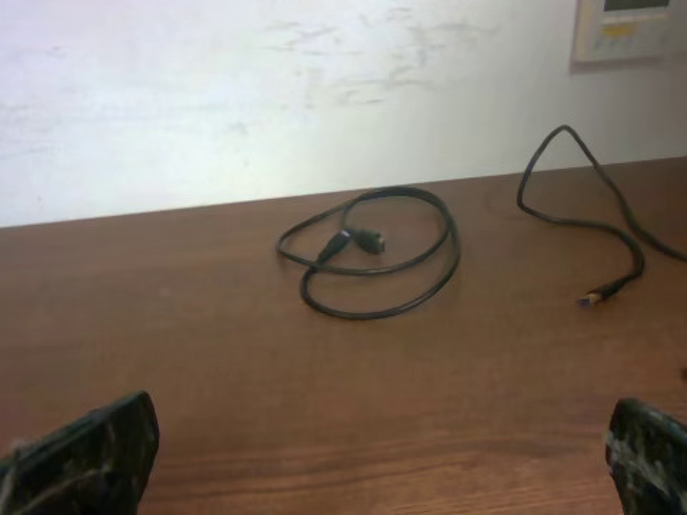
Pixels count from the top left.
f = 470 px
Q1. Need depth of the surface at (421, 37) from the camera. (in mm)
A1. Approximately 535 mm.

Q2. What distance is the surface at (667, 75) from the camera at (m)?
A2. Approximately 0.563 m.

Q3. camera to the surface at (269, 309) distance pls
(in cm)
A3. Approximately 42.1 cm.

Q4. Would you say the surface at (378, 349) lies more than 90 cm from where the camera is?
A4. No.

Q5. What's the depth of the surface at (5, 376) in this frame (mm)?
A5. Approximately 385 mm.

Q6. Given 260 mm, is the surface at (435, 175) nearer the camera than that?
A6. No.

